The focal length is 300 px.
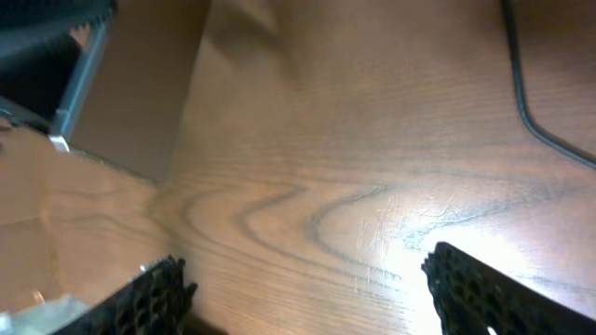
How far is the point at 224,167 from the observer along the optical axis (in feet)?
1.139

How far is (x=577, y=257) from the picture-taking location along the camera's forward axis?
0.177m

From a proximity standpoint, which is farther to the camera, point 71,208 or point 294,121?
point 71,208

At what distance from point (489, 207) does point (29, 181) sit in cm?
93.2

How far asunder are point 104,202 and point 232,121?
1.212 ft

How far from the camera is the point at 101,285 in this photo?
0.610 meters

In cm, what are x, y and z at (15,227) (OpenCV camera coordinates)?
(-65.9, 14.5, 70.5)

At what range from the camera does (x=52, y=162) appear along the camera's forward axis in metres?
0.675

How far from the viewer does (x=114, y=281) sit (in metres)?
0.572

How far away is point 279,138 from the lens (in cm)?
29.6

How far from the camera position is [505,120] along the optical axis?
189 mm

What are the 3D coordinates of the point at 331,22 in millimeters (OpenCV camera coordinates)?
(30, -118, 248)

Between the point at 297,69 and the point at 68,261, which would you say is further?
the point at 68,261

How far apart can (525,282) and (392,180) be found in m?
0.106

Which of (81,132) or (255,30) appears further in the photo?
(255,30)

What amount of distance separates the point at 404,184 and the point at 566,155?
9.6 cm

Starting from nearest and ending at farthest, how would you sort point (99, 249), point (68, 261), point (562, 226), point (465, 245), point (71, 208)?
point (562, 226)
point (465, 245)
point (99, 249)
point (71, 208)
point (68, 261)

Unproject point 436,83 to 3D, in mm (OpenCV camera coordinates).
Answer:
(98, -58, 209)

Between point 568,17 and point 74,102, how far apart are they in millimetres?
259

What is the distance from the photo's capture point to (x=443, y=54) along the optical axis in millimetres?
204

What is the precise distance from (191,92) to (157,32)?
188mm

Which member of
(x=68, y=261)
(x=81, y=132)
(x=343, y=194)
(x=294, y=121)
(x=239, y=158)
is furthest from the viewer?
(x=68, y=261)

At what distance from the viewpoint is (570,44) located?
168 millimetres
